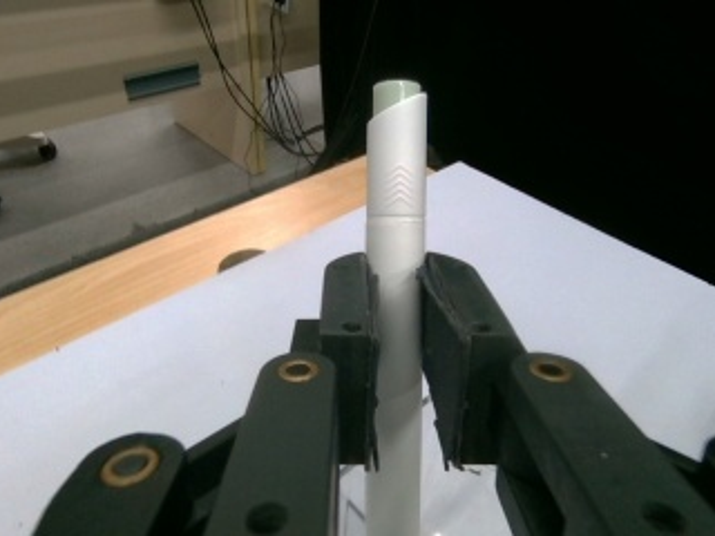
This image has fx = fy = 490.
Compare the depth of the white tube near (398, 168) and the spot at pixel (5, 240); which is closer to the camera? The white tube near (398, 168)
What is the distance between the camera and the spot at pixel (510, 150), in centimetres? ~107.1 centimetres
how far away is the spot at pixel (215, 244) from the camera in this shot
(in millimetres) ~411 millimetres
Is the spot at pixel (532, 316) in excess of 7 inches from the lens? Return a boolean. True
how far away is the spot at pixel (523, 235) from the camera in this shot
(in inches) ~16.4 inches
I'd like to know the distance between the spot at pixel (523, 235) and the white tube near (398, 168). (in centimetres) ~34.8 centimetres
